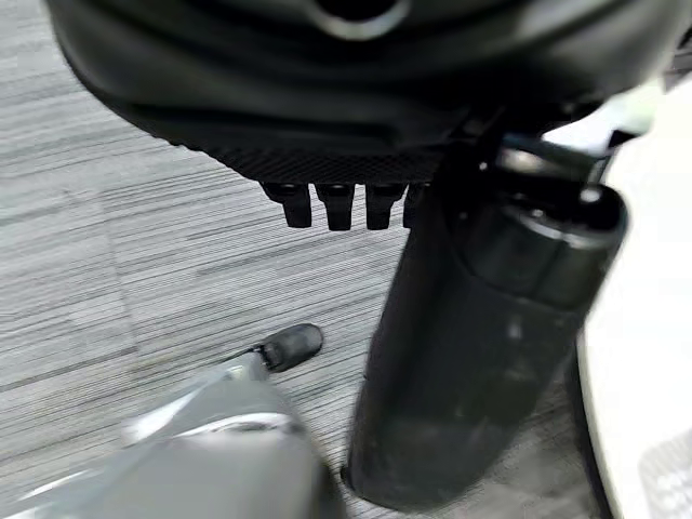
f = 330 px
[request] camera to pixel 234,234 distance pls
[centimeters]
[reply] 64.0 centimeters.
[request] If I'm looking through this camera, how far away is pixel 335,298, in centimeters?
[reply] 64.2 centimeters.
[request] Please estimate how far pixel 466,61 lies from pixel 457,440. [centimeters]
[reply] 7.1 centimeters.
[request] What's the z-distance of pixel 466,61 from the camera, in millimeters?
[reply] 49 millimeters.
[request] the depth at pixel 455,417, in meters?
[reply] 0.069 meters.
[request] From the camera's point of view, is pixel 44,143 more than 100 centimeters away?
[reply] No.
